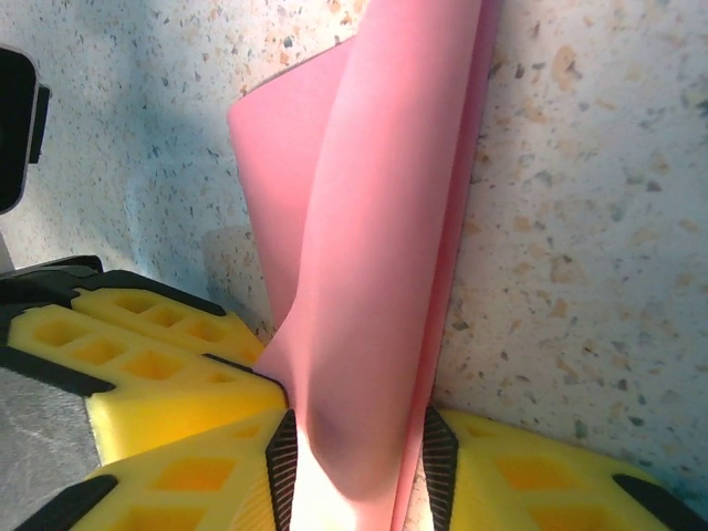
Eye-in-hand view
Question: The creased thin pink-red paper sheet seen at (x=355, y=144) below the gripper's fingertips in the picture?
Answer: no

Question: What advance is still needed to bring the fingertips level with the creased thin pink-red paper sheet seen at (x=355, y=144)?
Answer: 0.4 inches

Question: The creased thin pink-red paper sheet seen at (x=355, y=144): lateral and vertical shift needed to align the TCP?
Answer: 0.1 inches to the left, 2.3 inches up

